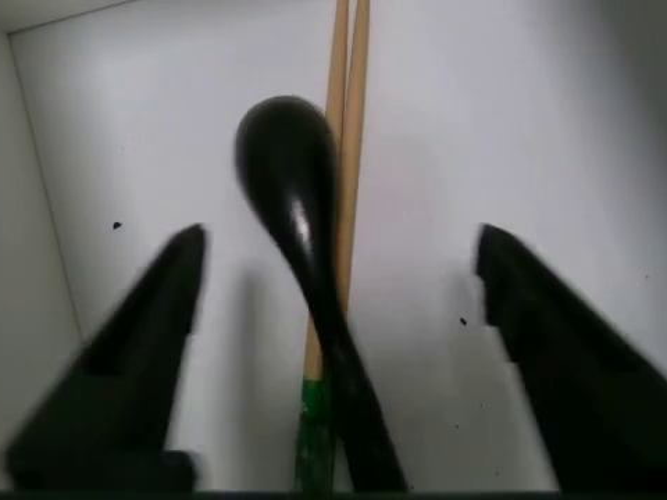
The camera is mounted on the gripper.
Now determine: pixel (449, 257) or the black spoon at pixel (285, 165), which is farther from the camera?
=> When pixel (449, 257) and the black spoon at pixel (285, 165) are compared by camera distance, the farther is pixel (449, 257).
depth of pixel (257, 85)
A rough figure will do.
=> The scene depth at pixel (257, 85) is 17 centimeters.
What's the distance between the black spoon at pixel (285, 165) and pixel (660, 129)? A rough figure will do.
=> The black spoon at pixel (285, 165) and pixel (660, 129) sit about 15 centimeters from each other.
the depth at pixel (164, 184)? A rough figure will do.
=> Measured from the camera, pixel (164, 184) is 17 centimeters away.
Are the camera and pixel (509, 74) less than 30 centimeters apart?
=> yes
